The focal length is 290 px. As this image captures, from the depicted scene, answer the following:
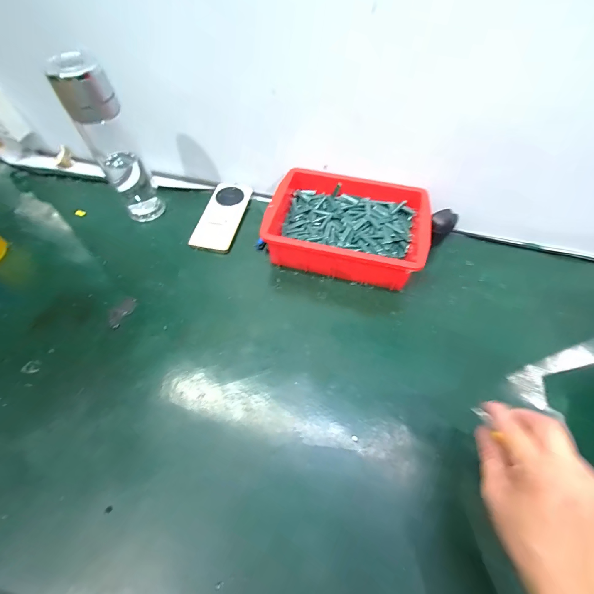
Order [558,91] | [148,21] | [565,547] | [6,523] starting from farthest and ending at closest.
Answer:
[558,91]
[148,21]
[6,523]
[565,547]

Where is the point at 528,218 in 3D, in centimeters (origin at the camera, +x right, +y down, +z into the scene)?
(48.2, -16.3, 59.9)

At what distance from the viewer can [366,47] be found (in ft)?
1.730

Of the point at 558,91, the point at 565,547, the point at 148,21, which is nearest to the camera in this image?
the point at 565,547

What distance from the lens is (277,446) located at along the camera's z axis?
342mm

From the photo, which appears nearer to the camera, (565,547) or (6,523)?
(565,547)

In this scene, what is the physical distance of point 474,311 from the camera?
17.38 inches

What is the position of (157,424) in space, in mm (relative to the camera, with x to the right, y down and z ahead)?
(-172, 156, 353)

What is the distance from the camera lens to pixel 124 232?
0.552 m

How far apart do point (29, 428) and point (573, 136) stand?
0.969 meters

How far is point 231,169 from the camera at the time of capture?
1.922 feet

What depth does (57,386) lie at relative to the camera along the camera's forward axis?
0.382 m

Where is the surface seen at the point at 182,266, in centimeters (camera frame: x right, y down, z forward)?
(-19.6, -5.2, 49.3)

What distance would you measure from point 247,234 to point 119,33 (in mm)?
313

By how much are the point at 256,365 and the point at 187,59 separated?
486 millimetres

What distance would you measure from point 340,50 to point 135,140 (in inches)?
15.59

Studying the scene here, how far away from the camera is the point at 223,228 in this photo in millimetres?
532

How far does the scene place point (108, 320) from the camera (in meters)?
0.432

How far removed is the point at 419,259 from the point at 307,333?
0.192m

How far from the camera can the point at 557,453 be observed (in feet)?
0.744

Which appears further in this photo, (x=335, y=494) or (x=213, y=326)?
(x=213, y=326)

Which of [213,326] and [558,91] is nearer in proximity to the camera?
[213,326]

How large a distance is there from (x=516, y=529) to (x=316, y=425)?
0.653 ft
